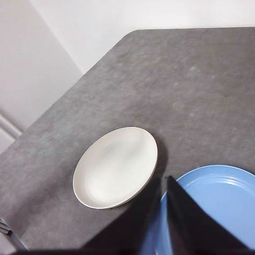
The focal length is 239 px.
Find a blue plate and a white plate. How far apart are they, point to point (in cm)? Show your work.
Blue plate: pixel (233, 207), depth ≈ 38.8 cm
White plate: pixel (117, 166), depth ≈ 53.6 cm
Offset in the image plane ≈ 22.0 cm
Depth offset = 53.6 − 38.8 = 14.8 cm
Straight-line distance = √(offset in the image plane² + depth offset²) = √(22.0² + 14.8²) = 26.5 cm
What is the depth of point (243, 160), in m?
0.441
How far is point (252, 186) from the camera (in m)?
0.390
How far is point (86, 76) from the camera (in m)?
0.877
